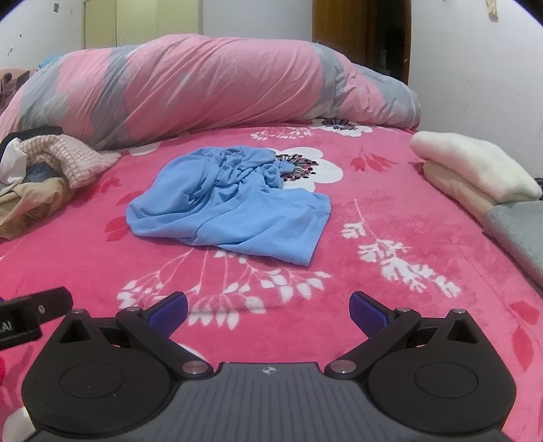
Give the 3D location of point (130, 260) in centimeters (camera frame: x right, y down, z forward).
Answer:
(-16.9, 3.1, 27.7)

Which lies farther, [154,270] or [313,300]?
[154,270]

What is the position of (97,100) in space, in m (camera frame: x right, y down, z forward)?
(-0.435, -0.339, 0.465)

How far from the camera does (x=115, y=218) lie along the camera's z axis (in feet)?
1.176

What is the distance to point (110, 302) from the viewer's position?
0.221 m

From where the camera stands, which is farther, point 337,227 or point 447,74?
point 447,74

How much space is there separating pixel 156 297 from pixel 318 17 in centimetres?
234.0

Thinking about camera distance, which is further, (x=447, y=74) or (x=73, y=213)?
(x=447, y=74)

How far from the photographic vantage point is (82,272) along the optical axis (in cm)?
25.6

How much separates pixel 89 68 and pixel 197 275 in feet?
2.141

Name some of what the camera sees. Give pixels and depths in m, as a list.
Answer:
- blue garment (230, 201): 0.332 m
- wooden door (359, 37): 1.760 m
- bedspread (390, 211): 0.369 m

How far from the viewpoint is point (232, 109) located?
0.637m

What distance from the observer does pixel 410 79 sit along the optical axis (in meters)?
1.452

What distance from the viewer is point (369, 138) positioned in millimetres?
687

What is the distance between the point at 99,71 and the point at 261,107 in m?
0.473

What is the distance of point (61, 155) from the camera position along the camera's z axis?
35.0 cm

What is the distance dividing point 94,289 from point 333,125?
0.799 metres

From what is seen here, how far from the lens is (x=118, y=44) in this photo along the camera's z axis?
133.2 centimetres
